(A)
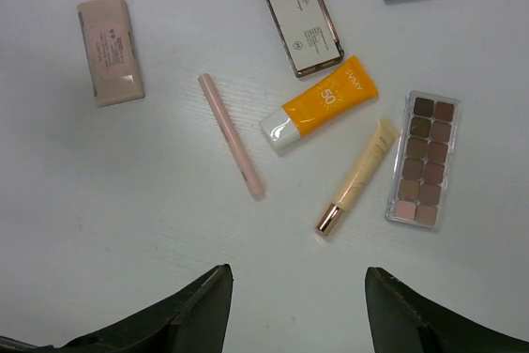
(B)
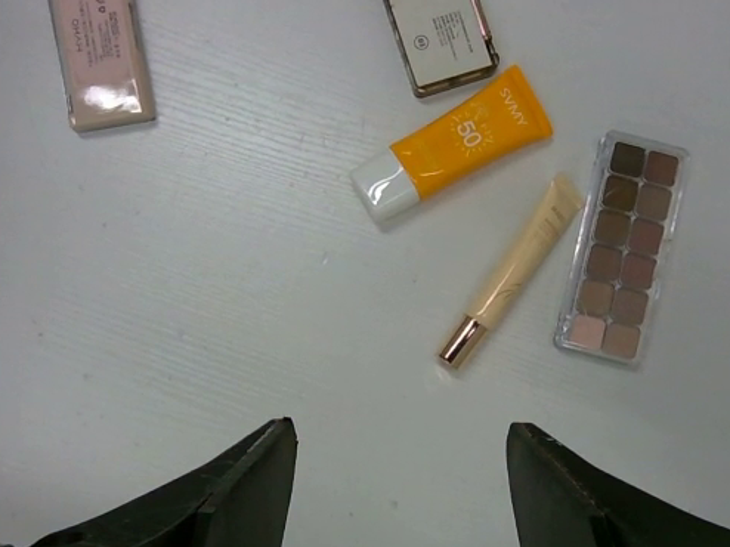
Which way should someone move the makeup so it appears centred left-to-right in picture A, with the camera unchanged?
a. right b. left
a
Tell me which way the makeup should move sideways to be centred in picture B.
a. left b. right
a
